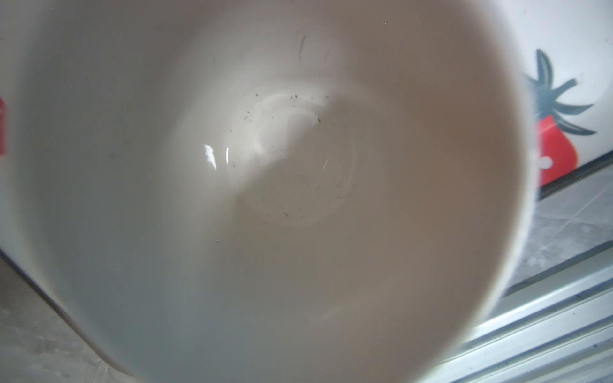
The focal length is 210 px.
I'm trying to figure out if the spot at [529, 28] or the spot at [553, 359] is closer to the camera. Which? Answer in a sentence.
Of the spot at [529, 28] and the spot at [553, 359], the one in front from the camera's view is the spot at [529, 28].

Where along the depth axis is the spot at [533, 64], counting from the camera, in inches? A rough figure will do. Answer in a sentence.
The estimated depth of the spot at [533, 64] from the camera is 4 inches.

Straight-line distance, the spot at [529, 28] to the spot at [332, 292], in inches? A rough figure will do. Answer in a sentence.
Between the spot at [529, 28] and the spot at [332, 292], the distance is 6 inches.

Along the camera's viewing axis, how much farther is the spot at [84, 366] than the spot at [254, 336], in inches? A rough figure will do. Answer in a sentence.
Relative to the spot at [254, 336], the spot at [84, 366] is further back by 4 inches.

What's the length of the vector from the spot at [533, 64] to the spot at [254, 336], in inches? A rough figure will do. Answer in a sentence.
Going straight from the spot at [533, 64] to the spot at [254, 336] covers 7 inches.

